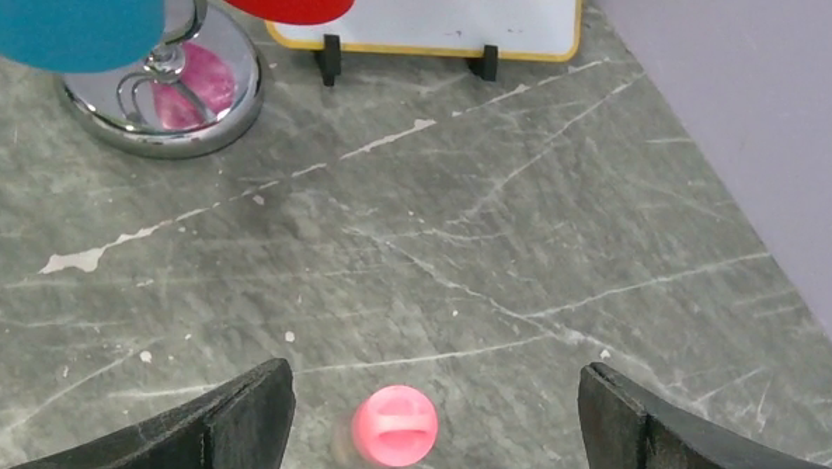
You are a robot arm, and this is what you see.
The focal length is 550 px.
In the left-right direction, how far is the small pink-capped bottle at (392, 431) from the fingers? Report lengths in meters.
0.03 m left, more or less.

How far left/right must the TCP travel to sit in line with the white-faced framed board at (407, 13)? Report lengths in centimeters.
Around 4 cm left.

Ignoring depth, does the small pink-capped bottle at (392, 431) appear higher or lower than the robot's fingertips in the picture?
In the picture, the small pink-capped bottle at (392, 431) appears lower than the robot's fingertips.

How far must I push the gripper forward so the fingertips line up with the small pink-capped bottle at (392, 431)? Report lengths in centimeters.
Approximately 4 cm.

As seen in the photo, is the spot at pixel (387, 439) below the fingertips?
Yes.

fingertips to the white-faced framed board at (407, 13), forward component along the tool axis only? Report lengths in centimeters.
Roughly 42 cm.

